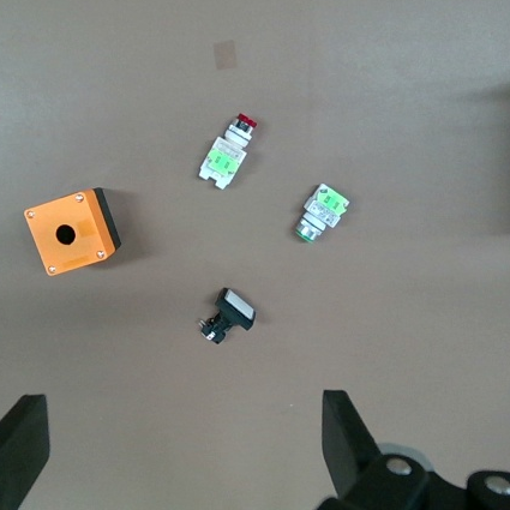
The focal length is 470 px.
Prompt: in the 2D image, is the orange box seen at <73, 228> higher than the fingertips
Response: Yes.

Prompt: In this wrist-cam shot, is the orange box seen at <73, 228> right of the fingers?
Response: No.

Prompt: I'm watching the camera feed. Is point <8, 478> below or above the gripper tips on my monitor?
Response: Below.

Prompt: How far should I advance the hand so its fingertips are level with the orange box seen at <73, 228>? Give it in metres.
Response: About 0.331 m.

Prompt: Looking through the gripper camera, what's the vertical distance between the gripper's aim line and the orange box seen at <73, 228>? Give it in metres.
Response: Up by 0.032 m.

